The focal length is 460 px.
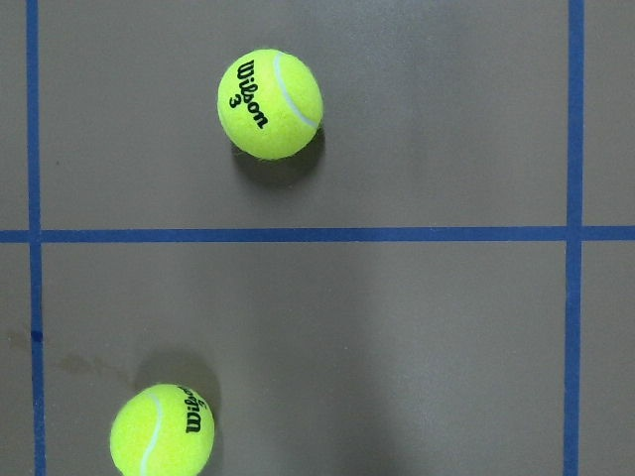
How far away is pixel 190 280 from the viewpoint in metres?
0.35

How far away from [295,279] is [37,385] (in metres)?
0.23

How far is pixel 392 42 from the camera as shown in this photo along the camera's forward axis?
325mm

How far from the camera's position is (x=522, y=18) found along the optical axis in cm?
31.4

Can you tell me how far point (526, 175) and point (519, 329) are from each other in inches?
4.28

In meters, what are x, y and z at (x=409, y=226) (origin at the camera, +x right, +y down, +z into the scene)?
(0.066, -0.007, 0.328)

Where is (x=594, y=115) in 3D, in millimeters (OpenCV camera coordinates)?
(189, -82, 311)

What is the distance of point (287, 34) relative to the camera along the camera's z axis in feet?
1.09

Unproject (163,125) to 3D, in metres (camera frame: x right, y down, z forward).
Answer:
(-0.117, -0.084, 0.347)

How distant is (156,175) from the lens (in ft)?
1.15

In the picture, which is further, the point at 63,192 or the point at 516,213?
the point at 63,192

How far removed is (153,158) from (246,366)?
0.569 feet

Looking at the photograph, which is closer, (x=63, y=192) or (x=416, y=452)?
(x=416, y=452)

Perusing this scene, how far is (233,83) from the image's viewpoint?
0.28 m

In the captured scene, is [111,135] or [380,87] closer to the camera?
[380,87]

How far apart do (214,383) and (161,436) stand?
6.4 cm

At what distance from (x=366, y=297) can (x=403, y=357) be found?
5.1cm

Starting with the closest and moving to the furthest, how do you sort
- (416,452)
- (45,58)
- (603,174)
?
1. (603,174)
2. (416,452)
3. (45,58)

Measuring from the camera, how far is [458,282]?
1.069 ft

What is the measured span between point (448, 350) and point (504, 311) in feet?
0.16

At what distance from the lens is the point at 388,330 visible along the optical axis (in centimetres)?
33.3

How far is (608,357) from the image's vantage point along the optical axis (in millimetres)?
316

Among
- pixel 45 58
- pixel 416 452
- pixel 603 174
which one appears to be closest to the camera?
pixel 603 174
